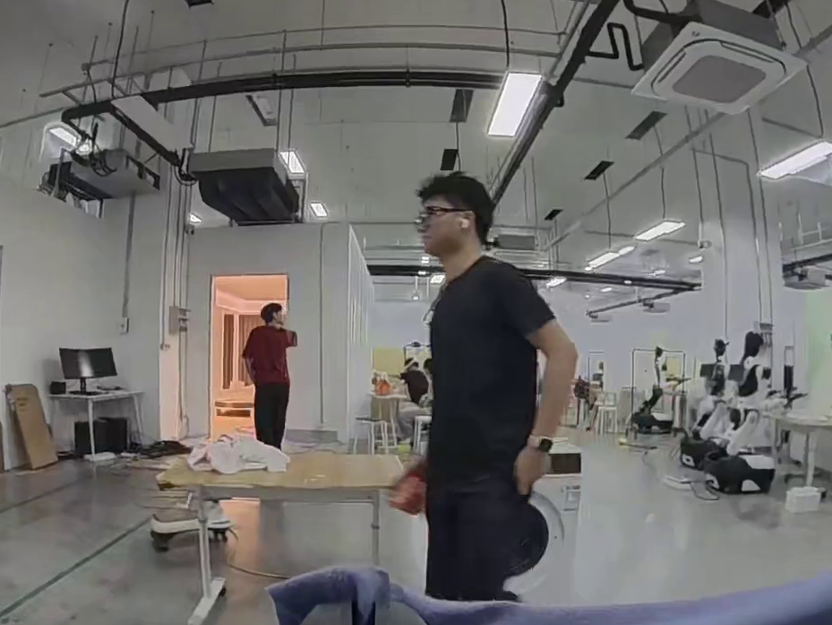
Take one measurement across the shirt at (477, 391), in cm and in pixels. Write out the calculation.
Real size: about 63.9 cm
Endpoints: (460, 481), (503, 262)
Size in the image = sqrt((503 - 460)^2 + (481 - 262)^2) = 223 px
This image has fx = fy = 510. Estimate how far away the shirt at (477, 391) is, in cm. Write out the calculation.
Distance = focal length * real size / size in the image = 510 * 63.9 / 223 = 146.1 cm
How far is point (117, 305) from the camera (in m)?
6.319
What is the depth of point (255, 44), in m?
5.489
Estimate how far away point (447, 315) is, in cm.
147.0
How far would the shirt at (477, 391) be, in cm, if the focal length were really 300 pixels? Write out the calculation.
Distance = focal length * real size / size in the image = 300 * 63.9 / 223 = 86.0 cm
